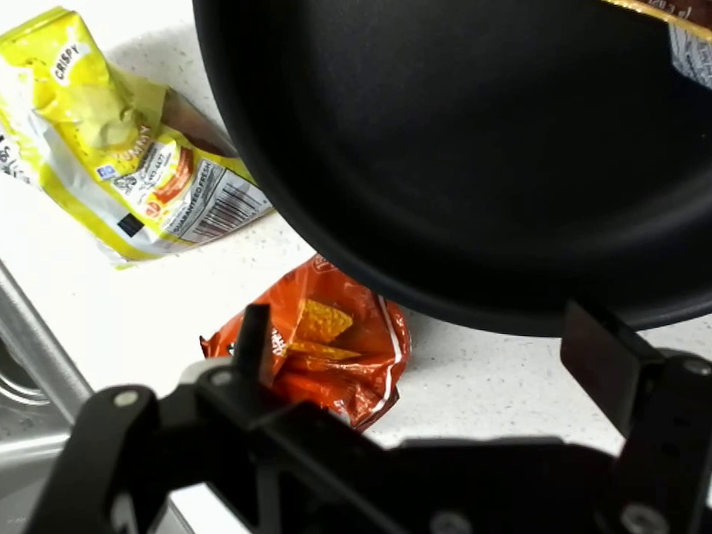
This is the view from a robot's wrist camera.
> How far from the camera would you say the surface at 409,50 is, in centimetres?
Roughly 24.9 centimetres.
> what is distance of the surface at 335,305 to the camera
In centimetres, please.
Roughly 27.8 centimetres.
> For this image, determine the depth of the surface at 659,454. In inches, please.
Roughly 3.5 inches.
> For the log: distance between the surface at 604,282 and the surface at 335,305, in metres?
Roughly 0.127 metres.
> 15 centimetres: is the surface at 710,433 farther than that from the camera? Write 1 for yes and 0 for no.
0
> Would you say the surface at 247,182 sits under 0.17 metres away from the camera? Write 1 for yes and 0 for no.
0
